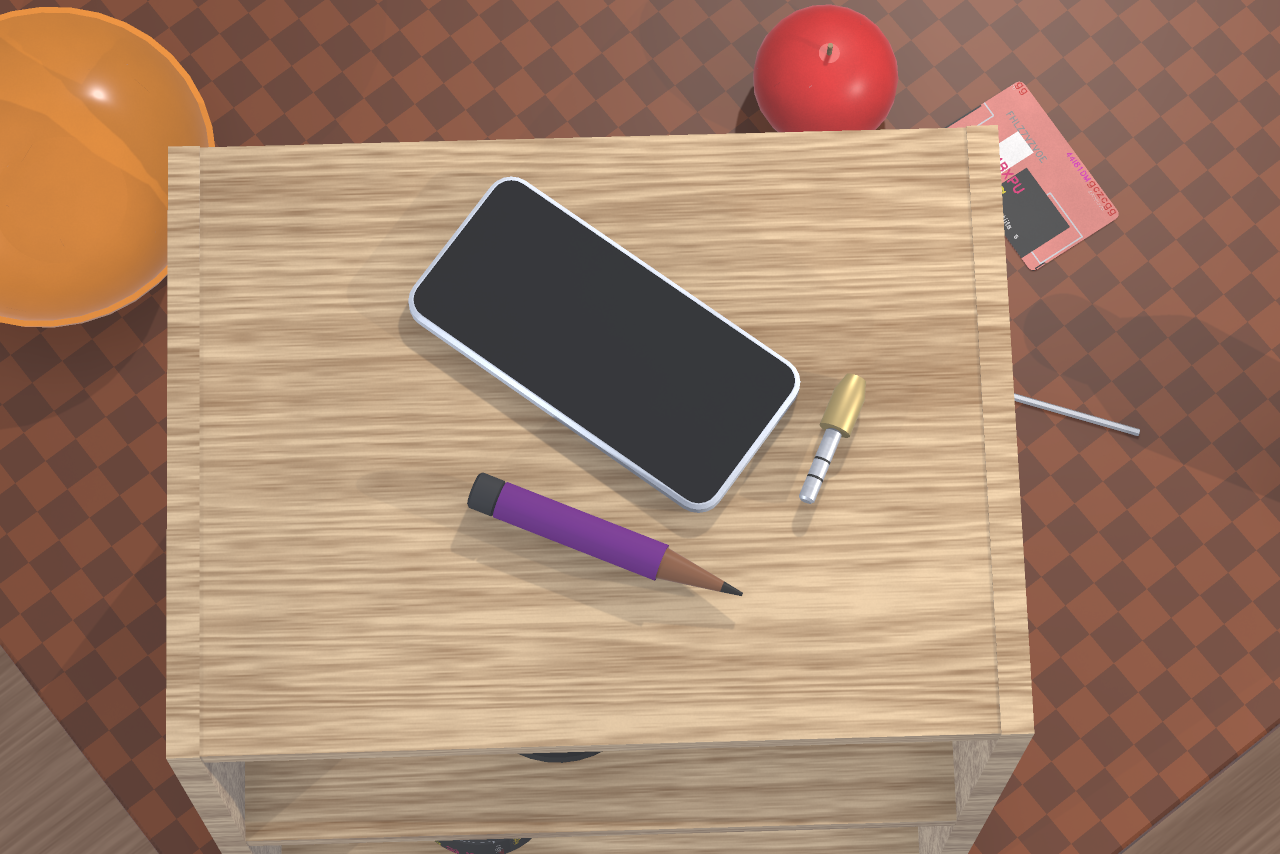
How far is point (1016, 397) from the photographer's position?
1.853 metres

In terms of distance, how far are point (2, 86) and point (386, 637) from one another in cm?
55.7

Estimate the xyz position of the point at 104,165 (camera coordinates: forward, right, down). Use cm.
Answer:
(188.1, -26.5, -12.9)

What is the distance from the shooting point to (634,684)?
1422 millimetres

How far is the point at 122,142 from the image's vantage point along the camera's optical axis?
188.3cm

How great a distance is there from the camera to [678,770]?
160.3 centimetres

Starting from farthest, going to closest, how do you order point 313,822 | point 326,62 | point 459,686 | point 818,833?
1. point 326,62
2. point 818,833
3. point 313,822
4. point 459,686

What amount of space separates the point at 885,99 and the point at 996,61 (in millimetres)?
85

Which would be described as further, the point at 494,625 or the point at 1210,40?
the point at 1210,40

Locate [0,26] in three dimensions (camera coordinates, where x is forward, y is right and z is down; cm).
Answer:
(185.1, -31.1, -19.5)

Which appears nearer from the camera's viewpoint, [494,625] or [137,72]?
[494,625]

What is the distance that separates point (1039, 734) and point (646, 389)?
1.450ft

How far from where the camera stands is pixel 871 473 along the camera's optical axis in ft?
4.740

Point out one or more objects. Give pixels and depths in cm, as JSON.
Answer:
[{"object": "plug", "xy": [834, 428], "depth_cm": 144.1}]

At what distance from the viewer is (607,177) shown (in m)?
1.476

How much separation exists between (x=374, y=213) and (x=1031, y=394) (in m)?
0.489

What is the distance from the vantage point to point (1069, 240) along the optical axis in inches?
73.93

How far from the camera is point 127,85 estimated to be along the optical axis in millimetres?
1873
